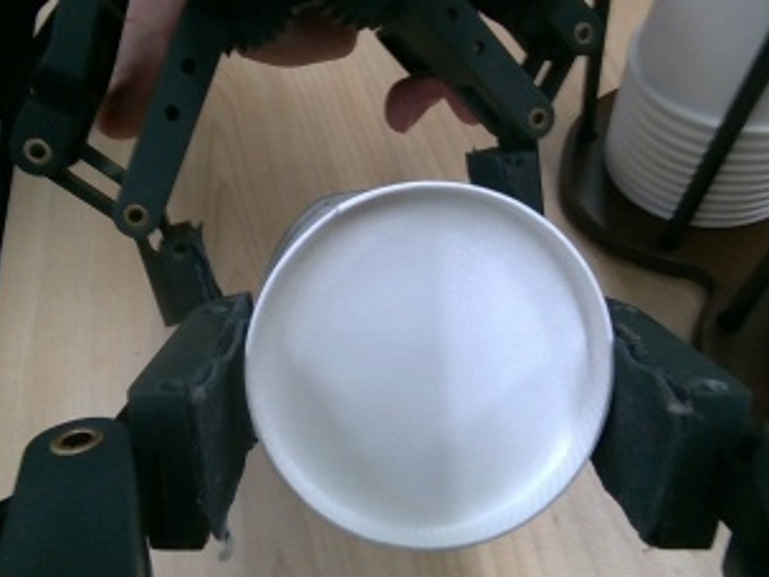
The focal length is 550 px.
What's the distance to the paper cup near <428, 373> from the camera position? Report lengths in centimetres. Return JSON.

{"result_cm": 8.4}

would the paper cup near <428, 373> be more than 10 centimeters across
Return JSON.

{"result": false}

